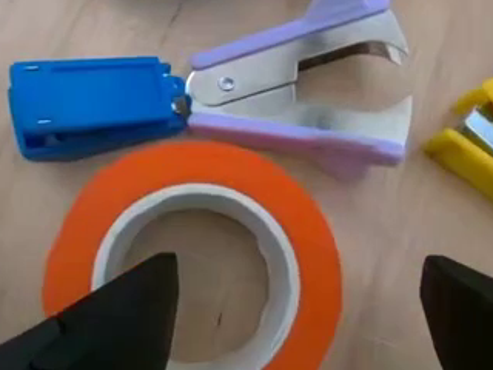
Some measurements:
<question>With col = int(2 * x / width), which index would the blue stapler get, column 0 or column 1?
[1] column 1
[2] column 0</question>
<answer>[2]</answer>
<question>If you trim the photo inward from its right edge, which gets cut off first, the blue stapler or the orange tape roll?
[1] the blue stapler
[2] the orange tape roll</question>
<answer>[2]</answer>
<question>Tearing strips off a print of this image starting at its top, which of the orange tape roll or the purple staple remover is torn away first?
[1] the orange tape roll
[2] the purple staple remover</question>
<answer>[2]</answer>
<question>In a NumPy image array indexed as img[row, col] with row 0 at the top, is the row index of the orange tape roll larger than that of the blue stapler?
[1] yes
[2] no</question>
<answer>[1]</answer>
